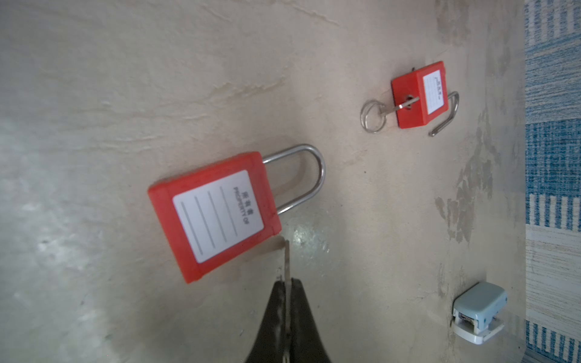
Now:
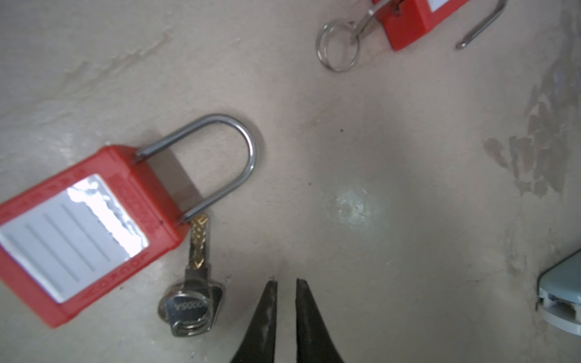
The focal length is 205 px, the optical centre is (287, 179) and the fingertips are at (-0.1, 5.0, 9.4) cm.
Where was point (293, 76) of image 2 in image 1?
[345, 129]
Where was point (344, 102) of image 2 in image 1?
[369, 153]
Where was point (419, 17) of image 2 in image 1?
[421, 115]
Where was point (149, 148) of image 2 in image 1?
[266, 158]
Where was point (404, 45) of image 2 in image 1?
[407, 127]
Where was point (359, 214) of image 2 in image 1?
[364, 234]
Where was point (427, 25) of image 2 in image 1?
[424, 121]
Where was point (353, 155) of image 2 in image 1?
[368, 191]
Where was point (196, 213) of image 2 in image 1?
[283, 212]
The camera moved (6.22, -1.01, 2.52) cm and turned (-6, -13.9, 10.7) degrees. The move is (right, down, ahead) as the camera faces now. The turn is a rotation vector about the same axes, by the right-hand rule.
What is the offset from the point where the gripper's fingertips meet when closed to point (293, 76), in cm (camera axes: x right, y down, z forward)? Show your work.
Match in image 1: (345, 129)
Lens distortion: small
Without the rotation = (345, 129) rotated by (6, 13.9, -10.7) degrees = (393, 83)
Parallax in x = 393 - 293 = 100 px
Pixels from centre = 393 - 287 = 106 px
Depth = (focal length · move right - pixels from centre · move ahead) / parallax = (205 · 6.22 - 106 · 2.52) / 100 = (1275.1 - 267.12) / 100 = 1007.98 / 100 = 10.1 cm
Right of the camera ≈ 0.3 cm
Down from the camera ≈ -4.7 cm
From the fingertips = (right, down, depth) - fingertips = (0.3, -4.7, 10.1) - (-0.1, 5.0, 9.4) = (0.4, -9.7, 0.7) cm
Between the fingers? no
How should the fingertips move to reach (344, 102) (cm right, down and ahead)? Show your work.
Match in image 1: (369, 153)
Lens distortion: small
Without the rotation = (369, 153) rotated by (6, 13.9, -10.7) degrees = (427, 103)
Parallax in x = 427 - 344 = 83 px
Pixels from centre = 427 - 287 = 140 px
Depth = (focal length · move right - pixels from centre · move ahead) / parallax = (205 · 6.22 - 140 · 2.52) / 83 = (1275.1 - 352.8) / 83 = 922.3 / 83 = 11.1 cm
Right of the camera ≈ 3.1 cm
Down from the camera ≈ -3.9 cm
From the fingertips = (right, down, depth) - fingertips = (3.1, -3.9, 11.1) - (-0.1, 5.0, 9.4) = (3.2, -8.9, 1.7) cm
Between the fingers? no
